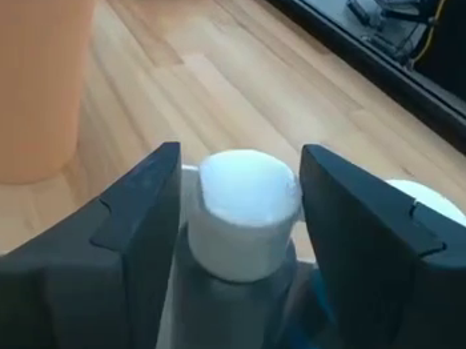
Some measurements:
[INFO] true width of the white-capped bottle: 2.4 cm
